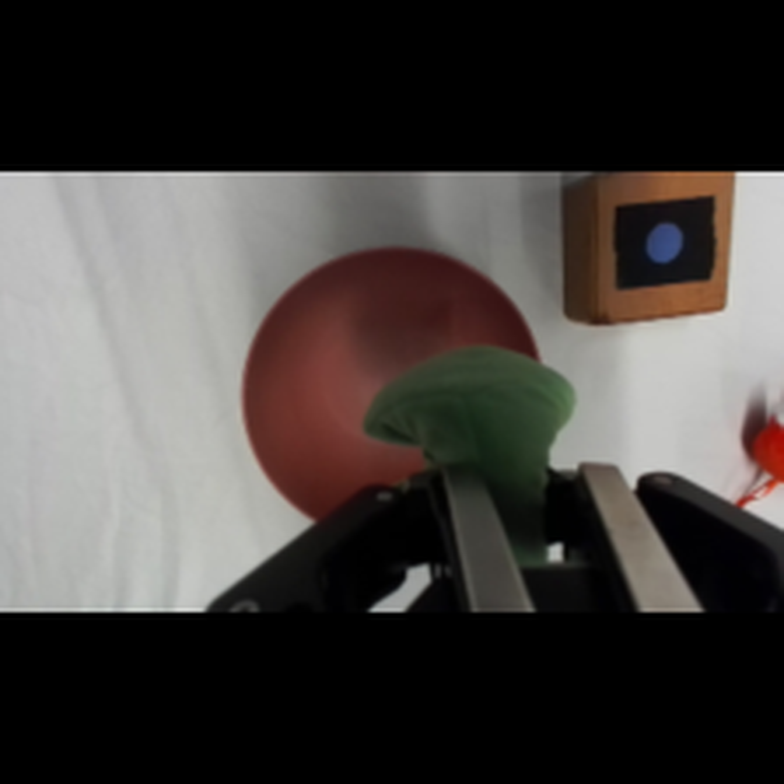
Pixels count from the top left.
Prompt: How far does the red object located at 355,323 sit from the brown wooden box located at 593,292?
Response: 15.2 cm

